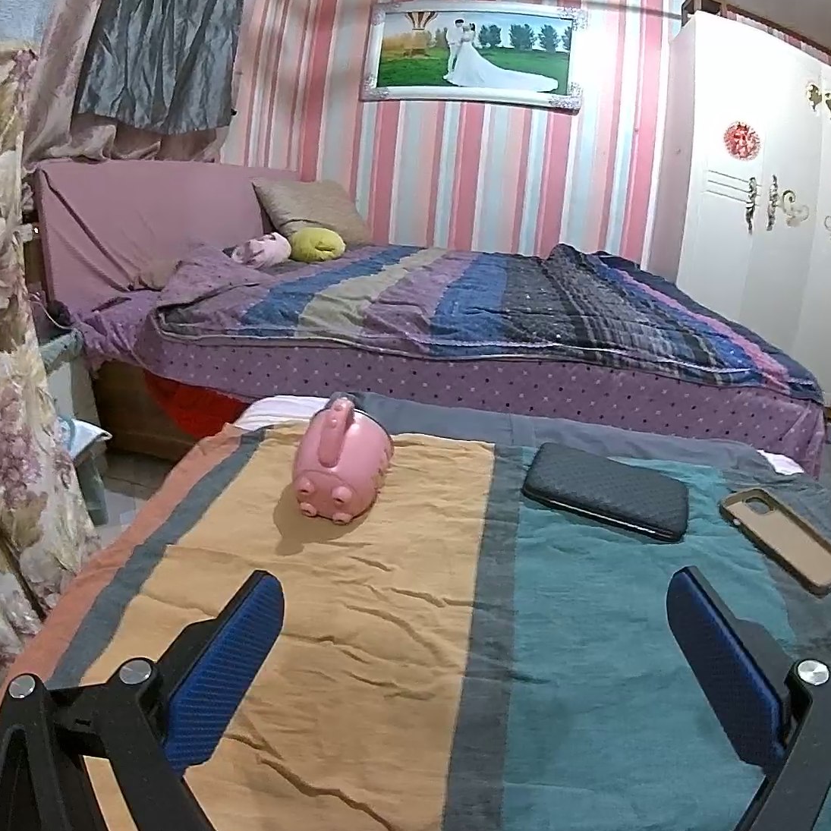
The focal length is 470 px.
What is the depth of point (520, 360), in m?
0.92
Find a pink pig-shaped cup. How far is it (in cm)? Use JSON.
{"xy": [344, 455], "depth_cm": 33.9}
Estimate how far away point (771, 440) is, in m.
0.92
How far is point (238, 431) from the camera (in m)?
0.46
